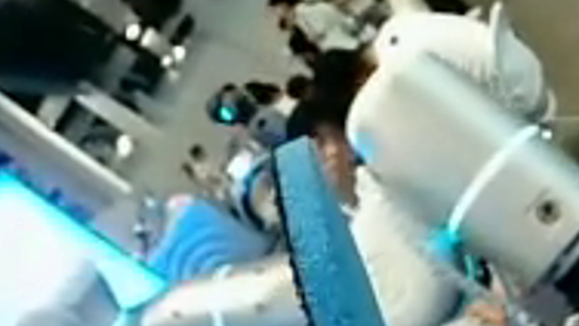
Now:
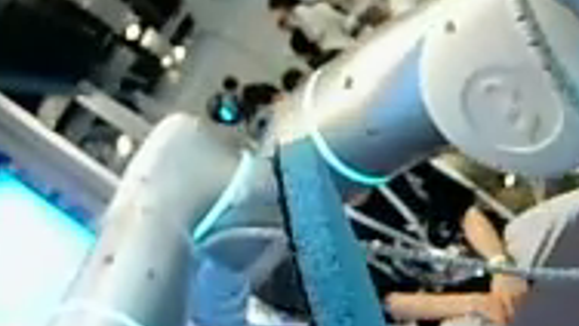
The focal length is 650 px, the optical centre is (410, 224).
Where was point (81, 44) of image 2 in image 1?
[81, 44]
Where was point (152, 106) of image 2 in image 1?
[152, 106]
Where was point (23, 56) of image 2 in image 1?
[22, 56]
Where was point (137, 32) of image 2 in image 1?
[137, 32]
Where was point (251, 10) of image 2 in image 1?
[251, 10]
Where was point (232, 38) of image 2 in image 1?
[232, 38]
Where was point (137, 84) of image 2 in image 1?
[137, 84]
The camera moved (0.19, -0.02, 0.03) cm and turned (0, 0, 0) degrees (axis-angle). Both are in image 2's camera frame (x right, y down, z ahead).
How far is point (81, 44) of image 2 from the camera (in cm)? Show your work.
Match in image 1: (81, 44)
Lens distortion: too large to triangulate
Depth ≈ 682.2 cm
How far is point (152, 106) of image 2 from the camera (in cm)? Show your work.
Match in image 1: (152, 106)
Lens distortion: too large to triangulate
Depth ≈ 704.2 cm
